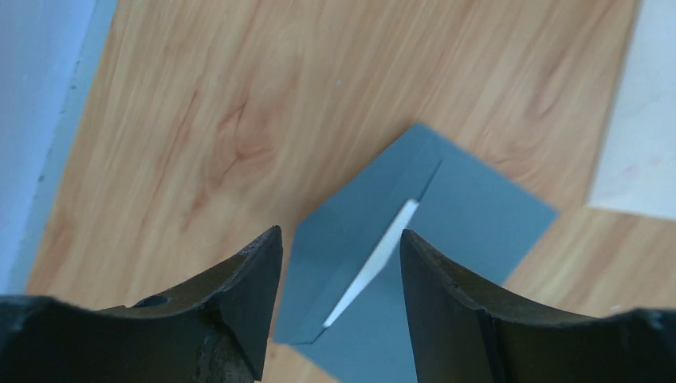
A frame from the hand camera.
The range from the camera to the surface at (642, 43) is 229 mm.
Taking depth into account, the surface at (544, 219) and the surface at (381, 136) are 136 mm apart.
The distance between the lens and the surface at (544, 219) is 255 mm.
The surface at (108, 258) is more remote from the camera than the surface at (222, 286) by 243 mm.
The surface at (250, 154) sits 288 mm from the camera.
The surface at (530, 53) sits 241 mm from the camera.
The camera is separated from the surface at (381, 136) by 267 mm.
